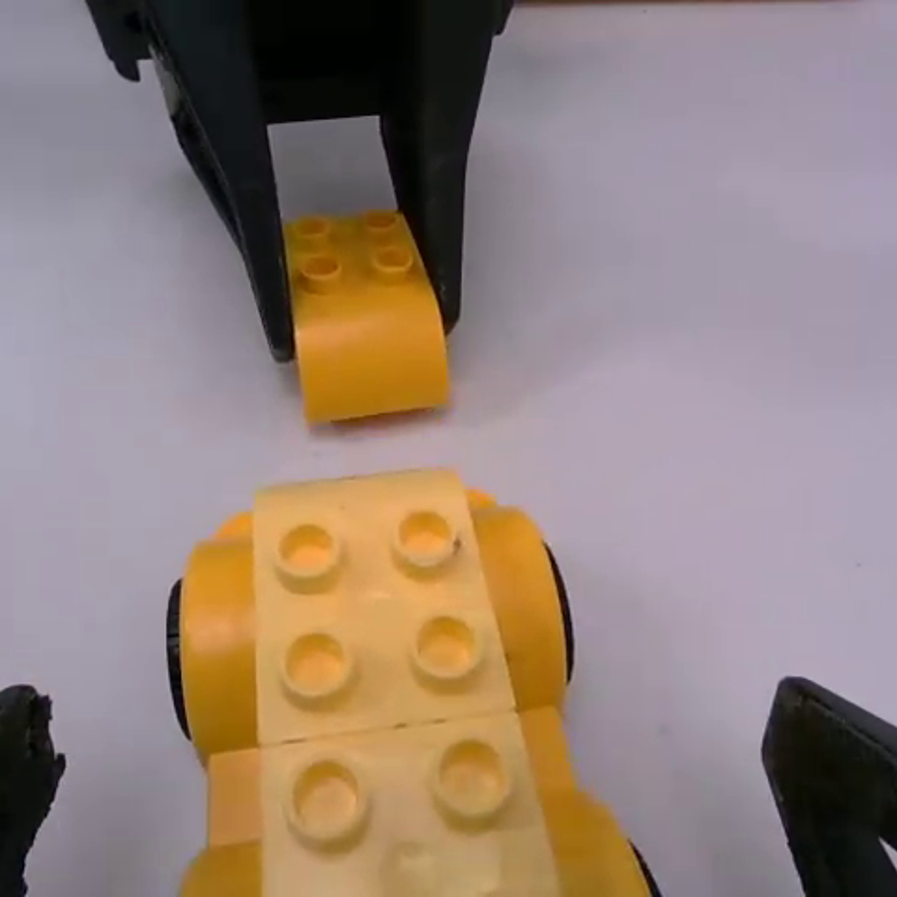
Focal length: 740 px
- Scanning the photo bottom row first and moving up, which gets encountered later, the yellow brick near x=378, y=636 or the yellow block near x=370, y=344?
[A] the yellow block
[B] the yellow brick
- [A] the yellow block
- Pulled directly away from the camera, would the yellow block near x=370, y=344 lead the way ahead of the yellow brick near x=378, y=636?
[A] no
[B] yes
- [B] yes
